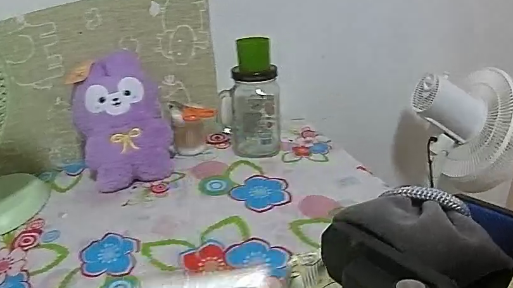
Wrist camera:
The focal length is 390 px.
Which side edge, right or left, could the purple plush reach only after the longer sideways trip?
right

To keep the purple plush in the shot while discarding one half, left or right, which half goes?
right

